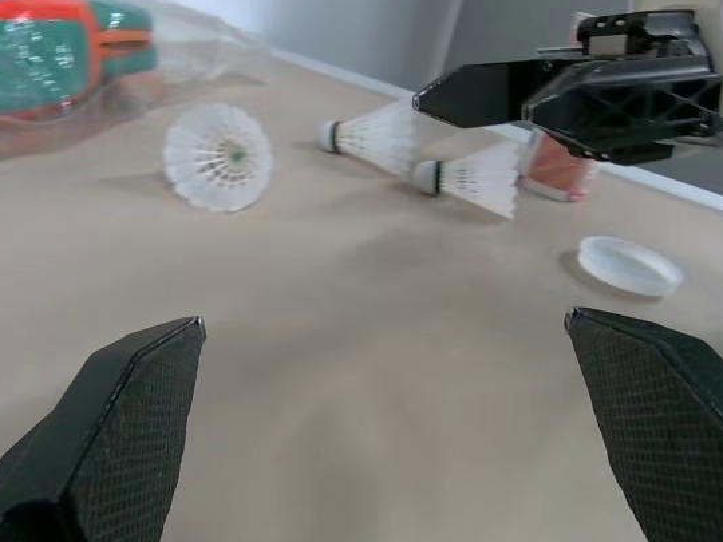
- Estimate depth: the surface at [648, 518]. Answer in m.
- 0.075 m
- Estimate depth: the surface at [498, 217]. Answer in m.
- 0.407 m
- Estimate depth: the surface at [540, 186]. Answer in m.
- 0.480 m
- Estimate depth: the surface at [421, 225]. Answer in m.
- 0.362 m
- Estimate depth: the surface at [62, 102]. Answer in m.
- 0.354 m
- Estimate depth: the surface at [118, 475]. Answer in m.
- 0.065 m
